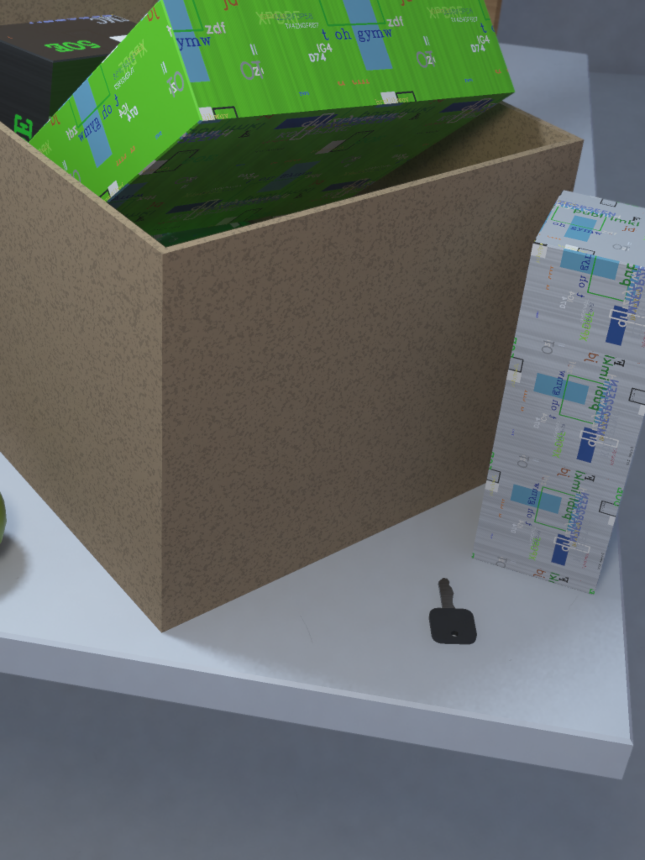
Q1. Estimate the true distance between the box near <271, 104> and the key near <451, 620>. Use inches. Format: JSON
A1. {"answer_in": 11.2}

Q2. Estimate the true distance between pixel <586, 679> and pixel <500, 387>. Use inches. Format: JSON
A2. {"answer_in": 7.0}

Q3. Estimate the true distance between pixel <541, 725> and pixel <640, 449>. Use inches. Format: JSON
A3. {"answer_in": 68.6}

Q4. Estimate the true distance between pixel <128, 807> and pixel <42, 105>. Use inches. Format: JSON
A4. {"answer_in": 43.3}

